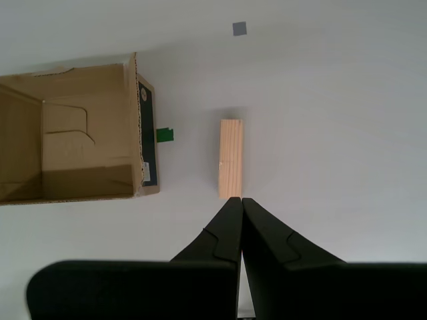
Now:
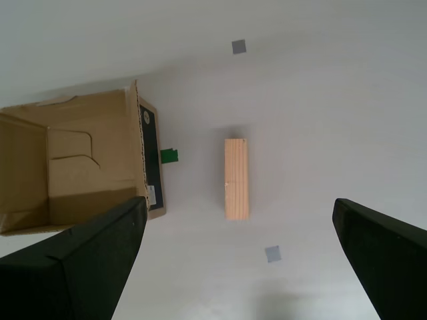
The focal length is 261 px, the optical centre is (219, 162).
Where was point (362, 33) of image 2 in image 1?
[362, 19]
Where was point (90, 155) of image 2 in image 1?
[85, 131]
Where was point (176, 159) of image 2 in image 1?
[172, 139]
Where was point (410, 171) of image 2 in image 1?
[399, 158]
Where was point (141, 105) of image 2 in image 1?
[139, 80]
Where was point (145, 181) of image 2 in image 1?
[141, 154]
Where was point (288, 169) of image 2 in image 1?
[281, 152]
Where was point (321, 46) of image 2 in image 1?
[320, 31]
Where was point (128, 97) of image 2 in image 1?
[126, 71]
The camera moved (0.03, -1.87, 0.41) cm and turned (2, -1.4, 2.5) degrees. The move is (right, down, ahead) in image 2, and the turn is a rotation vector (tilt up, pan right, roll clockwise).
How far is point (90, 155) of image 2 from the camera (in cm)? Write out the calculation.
Match in image 1: (85, 131)
Lens distortion: small
Corrected for the turn = (85, 131) rotated by (-2, 1.4, -2.5) degrees = (92, 146)
Parallax in y = 146 - 155 = -9 px, too small to triangulate
Depth ~ 49.9 cm
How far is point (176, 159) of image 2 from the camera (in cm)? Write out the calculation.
Match in image 1: (172, 139)
Lens distortion: small
Corrected for the turn = (172, 139) rotated by (-2, 1.4, -2.5) degrees = (178, 150)
Parallax in y = 150 - 159 = -9 px, too small to triangulate
Depth ~ 47.9 cm
